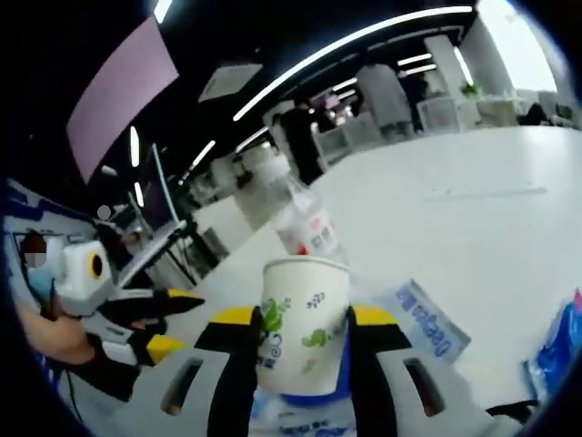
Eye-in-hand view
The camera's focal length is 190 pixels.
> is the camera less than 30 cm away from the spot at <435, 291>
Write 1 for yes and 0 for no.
1
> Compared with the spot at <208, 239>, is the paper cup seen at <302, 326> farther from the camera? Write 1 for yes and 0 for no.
0
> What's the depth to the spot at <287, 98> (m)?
~4.362 m
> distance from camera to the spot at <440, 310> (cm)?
~12.0 cm
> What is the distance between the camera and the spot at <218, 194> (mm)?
~4884 mm
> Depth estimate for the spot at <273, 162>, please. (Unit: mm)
~175 mm
